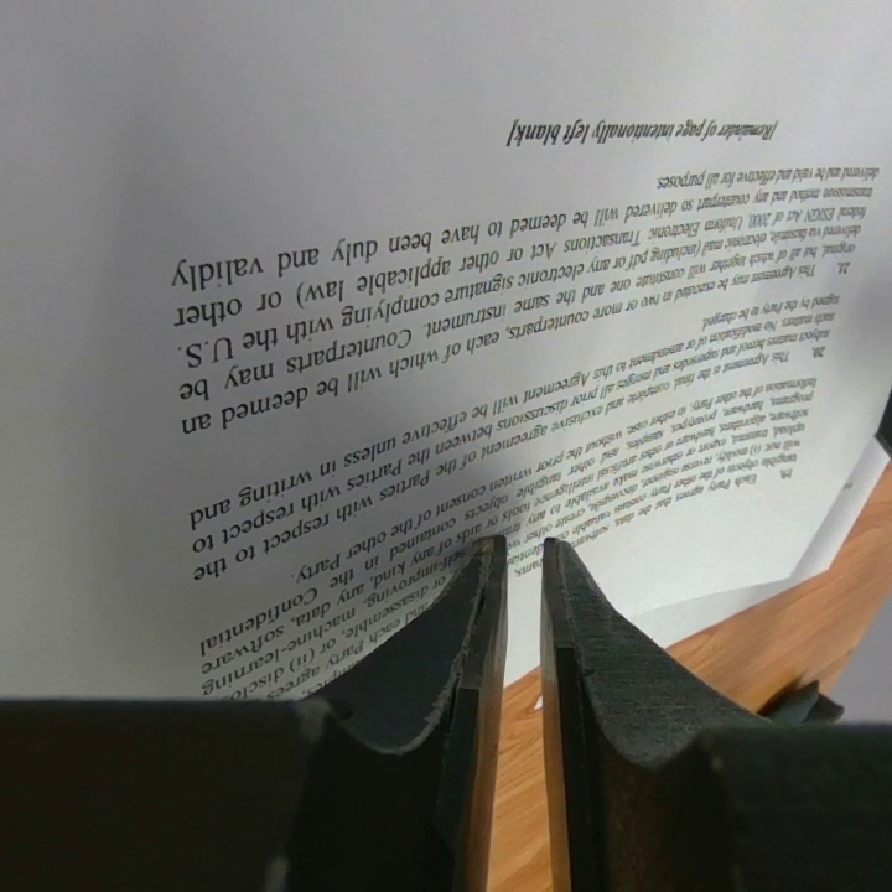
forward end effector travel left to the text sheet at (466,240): 0.3 inches
